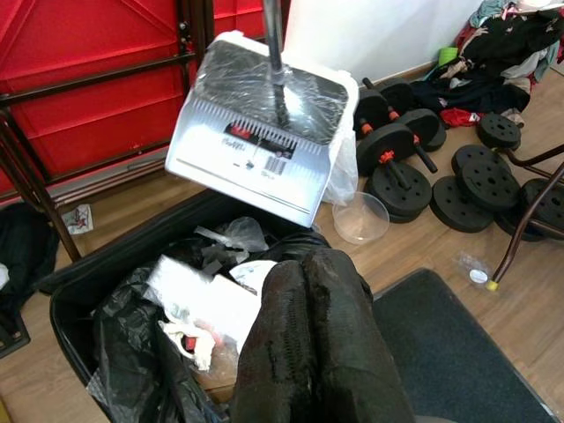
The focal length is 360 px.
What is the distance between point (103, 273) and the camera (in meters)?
0.591

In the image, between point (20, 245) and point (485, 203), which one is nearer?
point (20, 245)

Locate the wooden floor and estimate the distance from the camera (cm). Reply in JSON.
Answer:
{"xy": [440, 256], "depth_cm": 101.8}

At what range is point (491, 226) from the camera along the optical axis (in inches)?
43.53

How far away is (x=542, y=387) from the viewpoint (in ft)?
2.858

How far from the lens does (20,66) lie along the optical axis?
54.5 cm

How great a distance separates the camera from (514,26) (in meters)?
1.290

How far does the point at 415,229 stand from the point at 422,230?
22 millimetres

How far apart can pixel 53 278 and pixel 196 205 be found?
0.808ft

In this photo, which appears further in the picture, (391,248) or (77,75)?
(391,248)

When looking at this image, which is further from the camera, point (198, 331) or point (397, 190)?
point (397, 190)

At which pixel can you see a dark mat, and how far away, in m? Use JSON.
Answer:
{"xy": [467, 353], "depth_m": 0.874}

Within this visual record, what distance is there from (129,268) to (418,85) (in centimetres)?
125.1

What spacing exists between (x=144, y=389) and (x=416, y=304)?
0.671 metres

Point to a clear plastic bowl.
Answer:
(359,218)

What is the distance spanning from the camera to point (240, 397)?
65mm

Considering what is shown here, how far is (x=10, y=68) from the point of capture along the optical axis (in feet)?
1.767

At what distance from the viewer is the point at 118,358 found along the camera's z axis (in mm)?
547

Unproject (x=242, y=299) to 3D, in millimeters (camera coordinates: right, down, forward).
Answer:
(-82, 160, 657)

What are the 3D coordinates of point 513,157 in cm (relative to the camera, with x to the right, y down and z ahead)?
(75.7, -18.3, 119.7)

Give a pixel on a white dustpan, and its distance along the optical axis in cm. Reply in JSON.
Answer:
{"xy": [260, 132], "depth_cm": 51.5}
